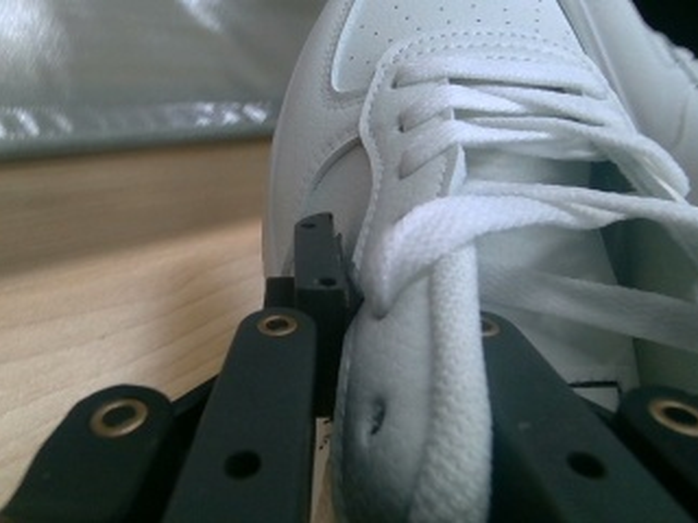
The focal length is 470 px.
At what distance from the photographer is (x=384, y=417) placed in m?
0.07

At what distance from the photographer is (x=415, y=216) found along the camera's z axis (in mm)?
83

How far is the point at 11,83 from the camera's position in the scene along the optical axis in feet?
0.68

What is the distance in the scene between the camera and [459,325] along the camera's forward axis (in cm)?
7.1

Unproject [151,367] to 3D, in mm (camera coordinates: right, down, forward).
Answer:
(-77, 41, 180)

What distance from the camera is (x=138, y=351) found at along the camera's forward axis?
0.18 m

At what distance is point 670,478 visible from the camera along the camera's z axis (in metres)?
0.06

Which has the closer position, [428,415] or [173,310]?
[428,415]

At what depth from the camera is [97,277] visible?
0.19m

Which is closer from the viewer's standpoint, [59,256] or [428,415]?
[428,415]

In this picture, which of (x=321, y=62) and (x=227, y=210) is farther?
(x=227, y=210)

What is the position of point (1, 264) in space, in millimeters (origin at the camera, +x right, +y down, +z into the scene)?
(-132, 1, 170)

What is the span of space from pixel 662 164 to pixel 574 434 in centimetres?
7.7

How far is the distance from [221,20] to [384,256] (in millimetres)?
309

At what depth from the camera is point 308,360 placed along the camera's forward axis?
0.223 ft

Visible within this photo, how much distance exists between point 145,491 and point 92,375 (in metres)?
0.14

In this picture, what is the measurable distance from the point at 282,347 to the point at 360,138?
0.199 feet
